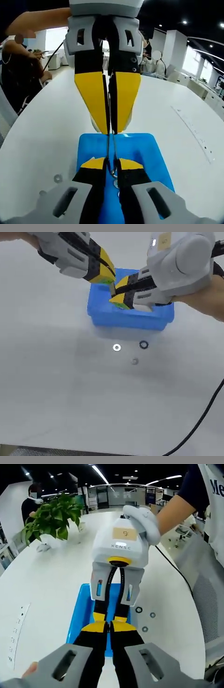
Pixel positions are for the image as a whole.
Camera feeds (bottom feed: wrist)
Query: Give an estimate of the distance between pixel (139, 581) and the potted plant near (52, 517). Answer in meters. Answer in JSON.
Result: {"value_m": 0.468}
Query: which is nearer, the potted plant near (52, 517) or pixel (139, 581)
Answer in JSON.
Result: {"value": "pixel (139, 581)"}
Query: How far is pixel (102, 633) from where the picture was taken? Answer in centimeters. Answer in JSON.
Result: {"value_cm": 7.8}
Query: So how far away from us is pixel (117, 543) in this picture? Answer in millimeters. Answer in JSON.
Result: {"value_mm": 95}
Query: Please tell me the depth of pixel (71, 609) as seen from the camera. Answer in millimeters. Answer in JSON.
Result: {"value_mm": 251}
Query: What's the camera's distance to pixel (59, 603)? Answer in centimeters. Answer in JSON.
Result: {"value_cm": 26.6}
